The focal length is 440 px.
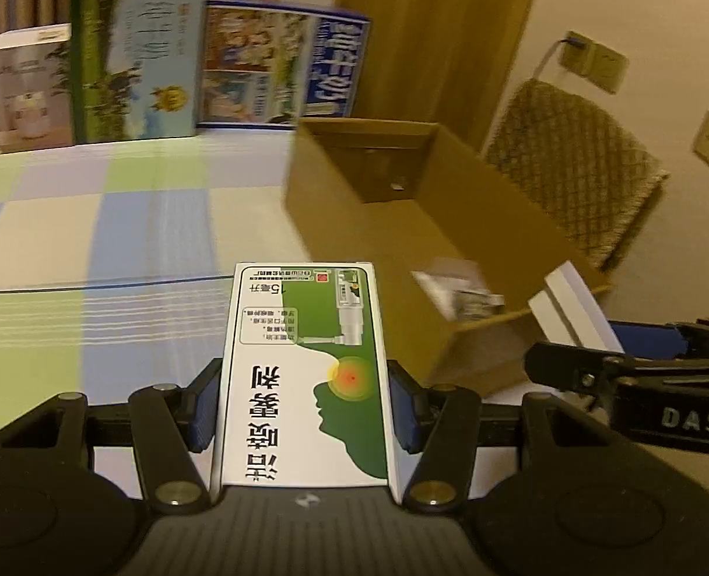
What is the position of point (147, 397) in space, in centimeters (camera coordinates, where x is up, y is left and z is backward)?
(-2.6, 4.7, -9.0)

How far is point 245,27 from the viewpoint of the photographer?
578 mm

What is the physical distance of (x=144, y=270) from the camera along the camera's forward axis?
16.61 inches

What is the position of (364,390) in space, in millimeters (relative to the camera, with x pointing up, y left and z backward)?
(-30, -3, -127)

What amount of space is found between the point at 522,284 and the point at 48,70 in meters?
0.697

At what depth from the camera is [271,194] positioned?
0.577 meters

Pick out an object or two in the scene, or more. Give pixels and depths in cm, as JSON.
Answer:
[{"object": "green-and-white medicine carton", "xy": [304, 377], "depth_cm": 12.8}, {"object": "checked tablecloth", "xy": [27, 242], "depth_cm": 39.7}]

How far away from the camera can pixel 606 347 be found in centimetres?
17.1

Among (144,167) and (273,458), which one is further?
(144,167)

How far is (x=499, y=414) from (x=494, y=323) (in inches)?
8.19

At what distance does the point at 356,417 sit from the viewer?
0.392 ft

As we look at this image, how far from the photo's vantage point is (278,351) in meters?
0.134

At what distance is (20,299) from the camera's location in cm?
34.5

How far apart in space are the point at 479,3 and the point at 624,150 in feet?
1.463

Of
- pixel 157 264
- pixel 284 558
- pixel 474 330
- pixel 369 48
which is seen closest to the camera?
pixel 284 558

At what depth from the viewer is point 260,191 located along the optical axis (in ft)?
1.882

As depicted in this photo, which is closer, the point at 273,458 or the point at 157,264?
the point at 273,458

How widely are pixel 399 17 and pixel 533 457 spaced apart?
883 millimetres
